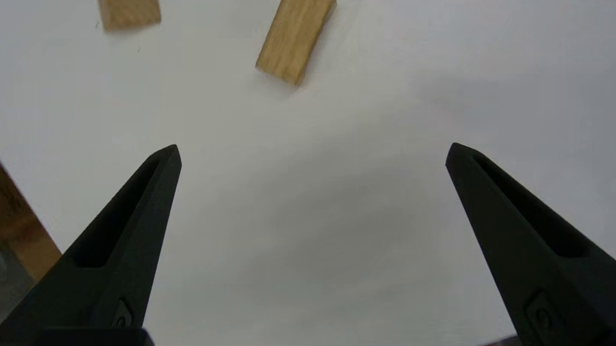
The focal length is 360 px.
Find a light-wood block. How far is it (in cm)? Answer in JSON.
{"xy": [308, 1], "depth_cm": 21.2}
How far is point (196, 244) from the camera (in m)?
0.29
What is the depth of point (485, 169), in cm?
10.5
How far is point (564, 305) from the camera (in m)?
0.07
